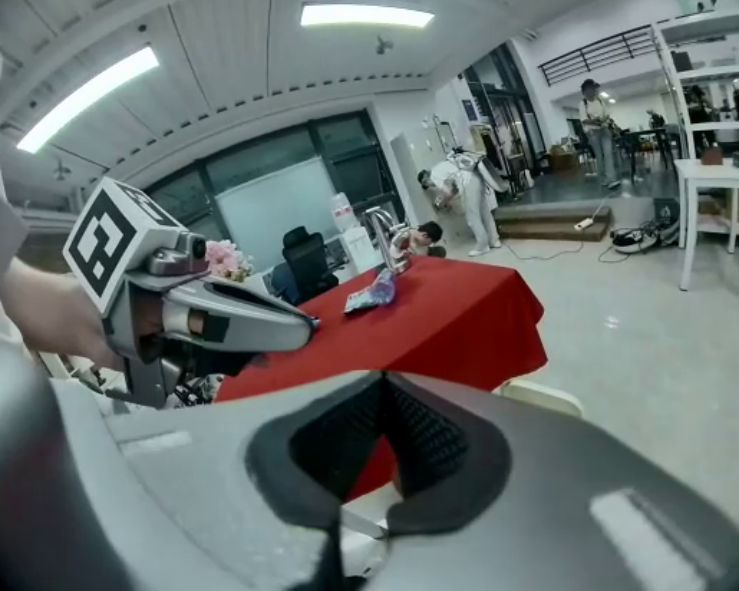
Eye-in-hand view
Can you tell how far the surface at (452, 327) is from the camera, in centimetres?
~42.2 centimetres
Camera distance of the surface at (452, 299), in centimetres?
~48.9 centimetres
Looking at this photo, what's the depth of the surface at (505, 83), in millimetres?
~3510 millimetres
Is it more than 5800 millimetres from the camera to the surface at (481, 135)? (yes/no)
No
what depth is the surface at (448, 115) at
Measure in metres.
~2.931 metres
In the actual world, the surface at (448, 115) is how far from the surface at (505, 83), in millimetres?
~3288 millimetres
